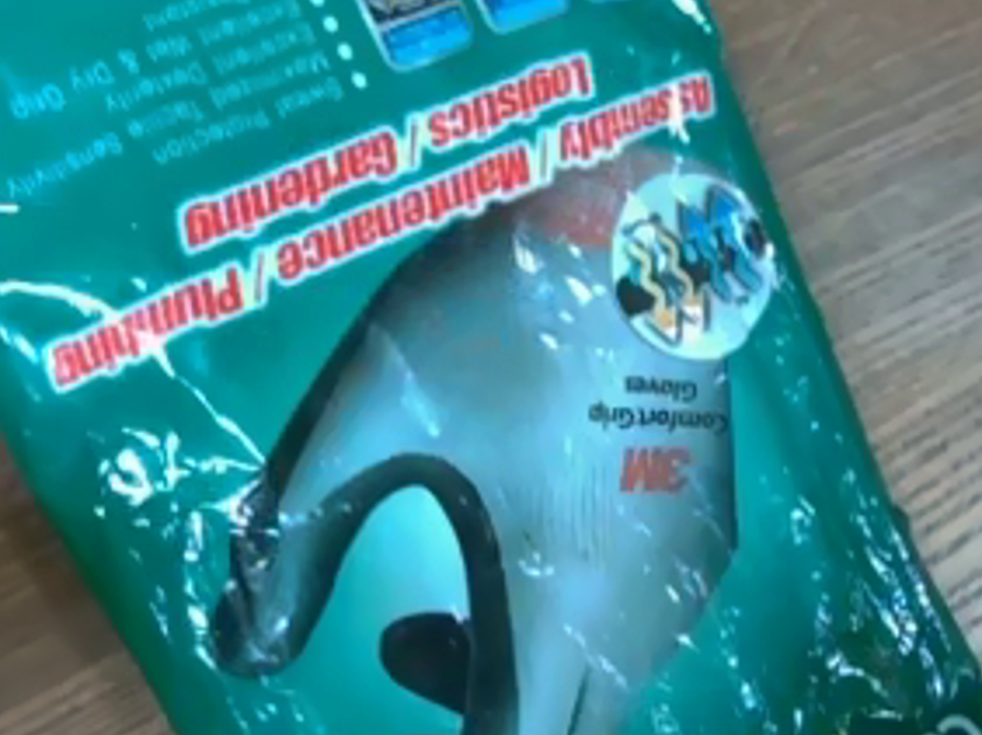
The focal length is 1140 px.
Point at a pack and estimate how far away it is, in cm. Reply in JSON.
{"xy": [308, 161], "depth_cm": 16.5}
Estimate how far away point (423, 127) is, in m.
0.170
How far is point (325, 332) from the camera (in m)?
0.167
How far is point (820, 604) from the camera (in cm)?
19.5
